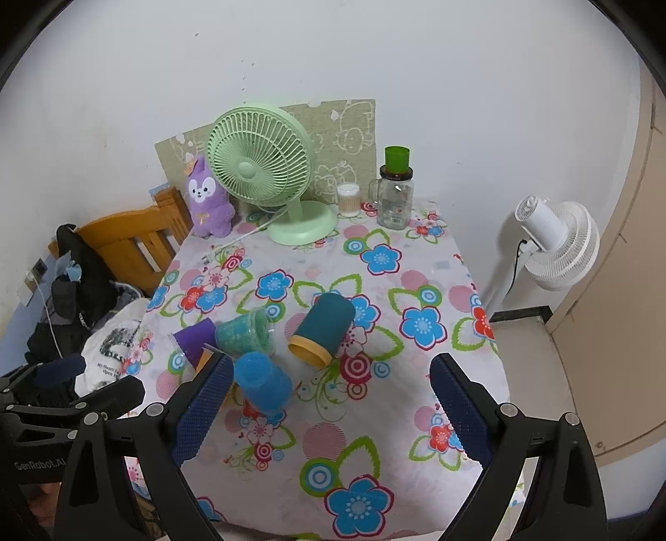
Is it the case that point (x=358, y=182) lies farther from the camera than point (x=436, y=324)? -> yes
Who's closer to the camera, point (x=317, y=188) or point (x=381, y=201)? Reply in plain English. -> point (x=381, y=201)
i need the depth for point (x=499, y=144)
Reply in plain English. -> Around 51.3cm.
depth of point (x=279, y=223)
Reply in plain English. -> I'd estimate 60.6cm.
Range to point (x=186, y=437)? Reply in plain English. -> 6.6cm, roughly.
Measure how far point (x=436, y=324) and point (x=499, y=144) are from each other. Reply in plain English. -> 54.8cm
